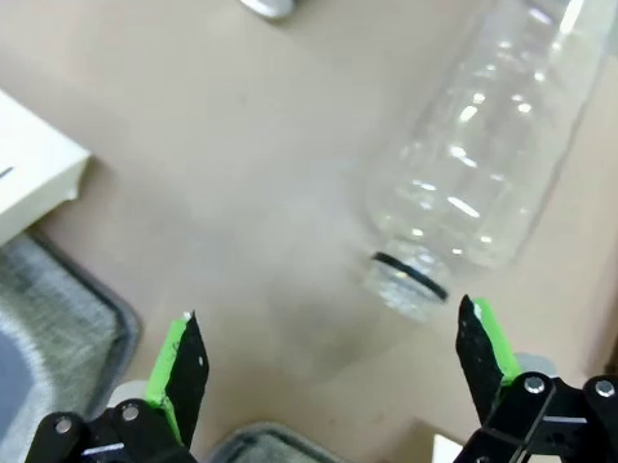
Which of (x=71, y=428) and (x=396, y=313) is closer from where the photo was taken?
(x=71, y=428)

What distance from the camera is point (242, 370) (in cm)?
24.5

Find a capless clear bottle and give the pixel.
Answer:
(485,150)

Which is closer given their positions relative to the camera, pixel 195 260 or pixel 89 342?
pixel 89 342

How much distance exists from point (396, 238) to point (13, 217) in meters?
0.19

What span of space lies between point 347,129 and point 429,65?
0.07 metres

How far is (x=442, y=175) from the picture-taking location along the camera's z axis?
0.26 m

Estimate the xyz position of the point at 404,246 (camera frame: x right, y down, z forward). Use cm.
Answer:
(5.1, 0.8, 25.0)

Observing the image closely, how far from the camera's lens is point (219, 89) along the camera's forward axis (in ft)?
0.82

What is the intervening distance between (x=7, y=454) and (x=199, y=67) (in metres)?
0.22

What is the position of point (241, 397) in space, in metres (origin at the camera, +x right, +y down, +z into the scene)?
(-0.037, 0.090, 0.244)

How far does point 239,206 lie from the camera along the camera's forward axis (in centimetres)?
25.0

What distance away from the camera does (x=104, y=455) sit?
0.298ft

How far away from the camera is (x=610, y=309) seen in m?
0.27

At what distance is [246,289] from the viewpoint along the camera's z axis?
0.812ft

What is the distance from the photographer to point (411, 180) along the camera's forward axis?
0.26 metres

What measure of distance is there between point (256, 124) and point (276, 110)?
1.3 centimetres

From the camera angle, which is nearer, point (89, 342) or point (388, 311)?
point (89, 342)
